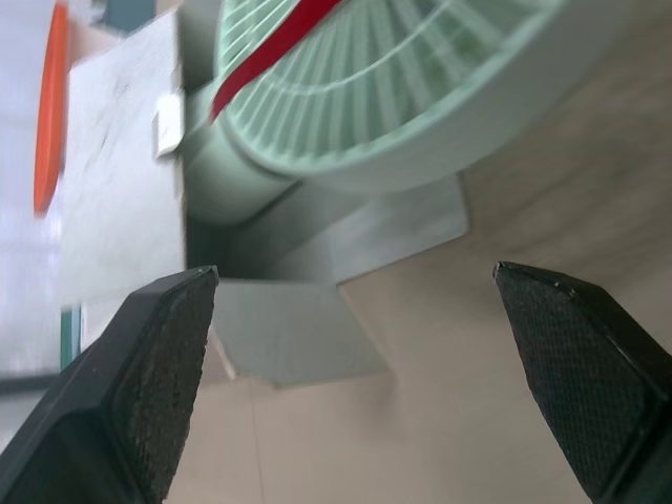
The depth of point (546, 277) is 0.082 m.
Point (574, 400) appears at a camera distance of 0.072 m.
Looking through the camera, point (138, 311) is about 0.068 m away.
